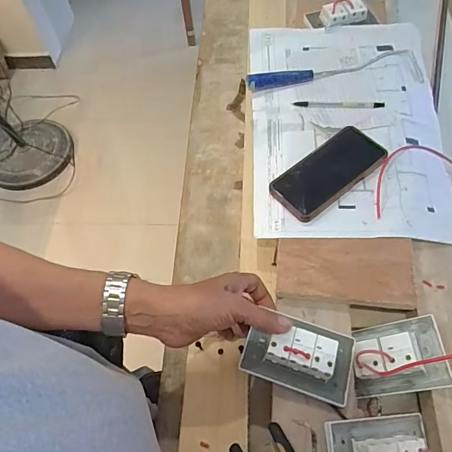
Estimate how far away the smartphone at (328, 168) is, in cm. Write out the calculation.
Edge pixels: (283, 207), (373, 140)
Physical size across the view ≈ 15.6 cm
Apparent size = sqrt((373 - 283)^2 + (207 - 140)^2) = 112 px
Focal length ≈ 390 px
Depth = focal length * physical size / apparent size = 390 * 15.6 / 112 = 54.3 cm
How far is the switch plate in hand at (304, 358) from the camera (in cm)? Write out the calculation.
Edge pixels: (245, 340), (350, 377)
Physical size across the view ≈ 12.4 cm
Apparent size = sqrt((350 - 245)^2 + (377 - 340)^2) = 111 px
Depth = focal length * physical size / apparent size = 390 * 12.4 / 111 = 43.6 cm
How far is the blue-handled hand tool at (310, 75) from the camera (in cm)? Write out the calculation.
Edge pixels: (246, 76), (419, 65)
Physical size across the view ≈ 29.1 cm
Apparent size = sqrt((419 - 246)^2 + (76 - 65)^2) = 173 px
Depth = focal length * physical size / apparent size = 390 * 29.1 / 173 = 65.6 cm
